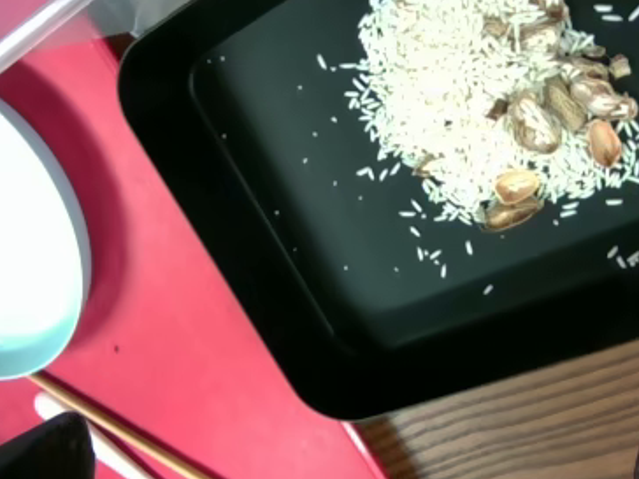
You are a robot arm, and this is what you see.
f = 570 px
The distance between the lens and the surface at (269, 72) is 9.8 inches.
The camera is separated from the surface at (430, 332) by 10.8 inches.
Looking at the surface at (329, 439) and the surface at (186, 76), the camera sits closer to the surface at (186, 76).
